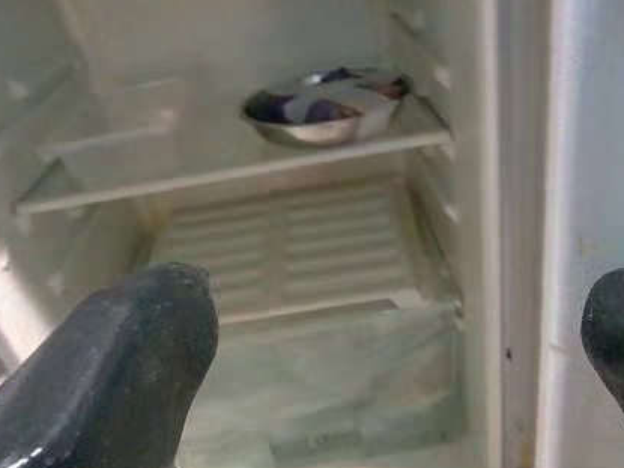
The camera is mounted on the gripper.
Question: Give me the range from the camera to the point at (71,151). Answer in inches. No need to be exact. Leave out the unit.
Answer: 20

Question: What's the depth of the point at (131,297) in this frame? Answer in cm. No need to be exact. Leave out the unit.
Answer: 8

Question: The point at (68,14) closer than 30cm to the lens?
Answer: no

